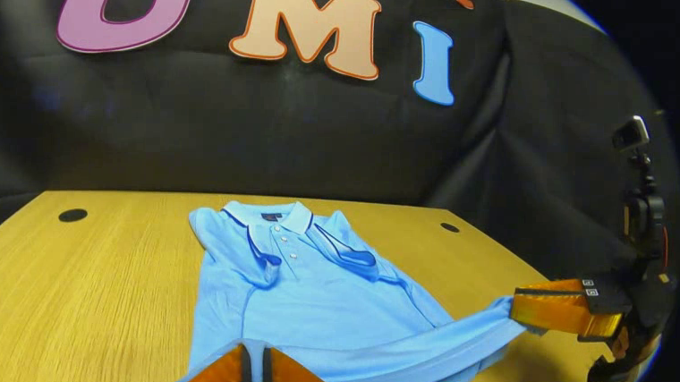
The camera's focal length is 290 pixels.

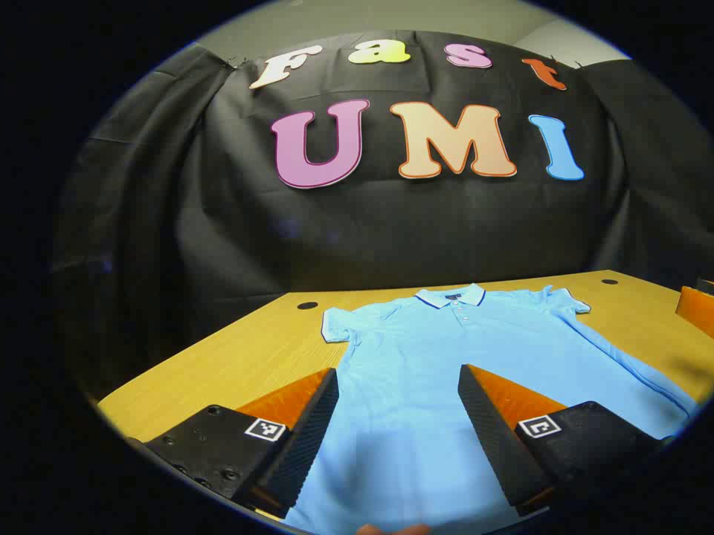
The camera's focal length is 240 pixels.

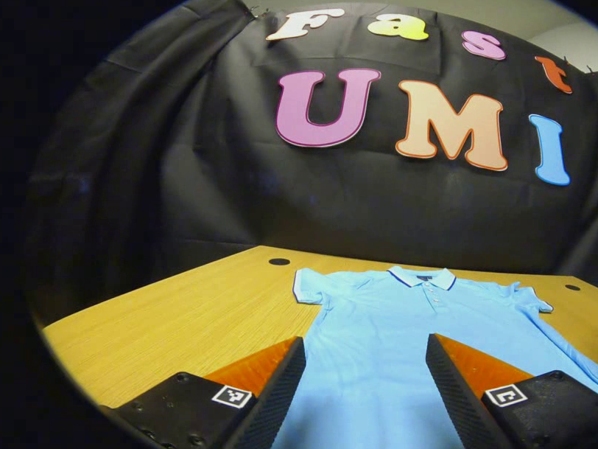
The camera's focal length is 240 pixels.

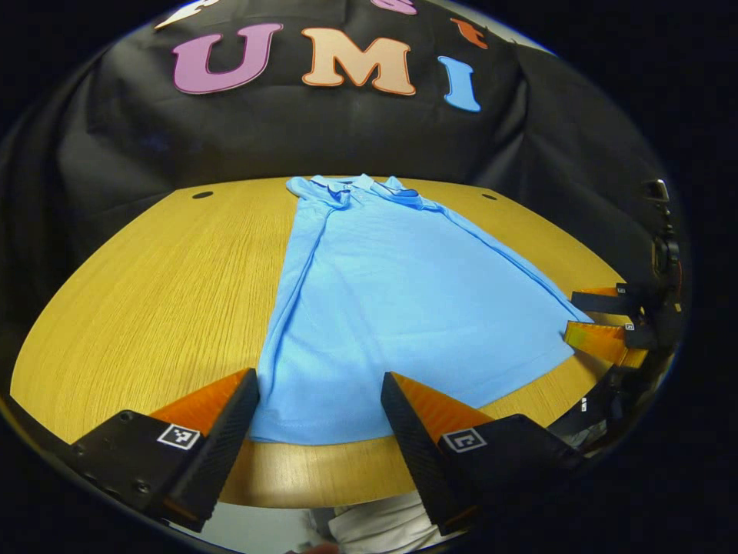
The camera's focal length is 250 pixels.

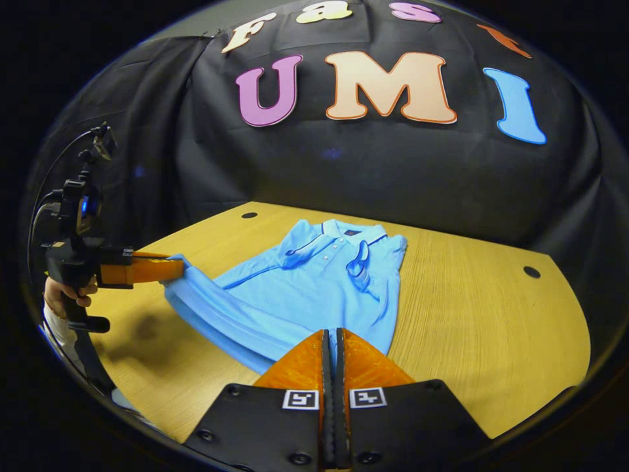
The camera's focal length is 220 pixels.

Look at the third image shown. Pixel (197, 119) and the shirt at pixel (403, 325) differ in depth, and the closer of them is the shirt at pixel (403, 325).
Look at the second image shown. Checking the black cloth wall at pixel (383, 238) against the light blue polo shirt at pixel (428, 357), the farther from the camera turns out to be the black cloth wall.
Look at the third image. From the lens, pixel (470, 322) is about 24.9 cm away.
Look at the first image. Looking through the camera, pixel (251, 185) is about 58.7 cm away.
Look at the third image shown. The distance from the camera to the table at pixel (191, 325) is 27.0 cm.
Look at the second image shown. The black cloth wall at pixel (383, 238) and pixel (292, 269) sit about 29.3 cm from each other.
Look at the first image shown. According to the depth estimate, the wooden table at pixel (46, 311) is 14.0 cm from the camera.
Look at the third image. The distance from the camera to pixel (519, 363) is 12.7 cm.
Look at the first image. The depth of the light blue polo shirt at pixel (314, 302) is 29.4 cm.
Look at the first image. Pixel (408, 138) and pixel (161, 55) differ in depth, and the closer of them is pixel (161, 55).
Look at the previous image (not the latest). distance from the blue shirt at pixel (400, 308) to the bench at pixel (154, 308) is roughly 23.9 cm
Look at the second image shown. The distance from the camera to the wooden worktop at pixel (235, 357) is 32.8 cm.
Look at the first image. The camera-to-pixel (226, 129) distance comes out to 51.9 cm.
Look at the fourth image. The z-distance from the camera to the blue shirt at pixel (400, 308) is 21.8 cm.
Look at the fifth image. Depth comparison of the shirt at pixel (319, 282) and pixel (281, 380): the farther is the shirt at pixel (319, 282).
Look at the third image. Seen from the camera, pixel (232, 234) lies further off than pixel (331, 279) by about 28.7 cm.
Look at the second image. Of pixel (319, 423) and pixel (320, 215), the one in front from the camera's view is pixel (319, 423).
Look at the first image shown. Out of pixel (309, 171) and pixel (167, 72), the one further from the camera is pixel (309, 171).
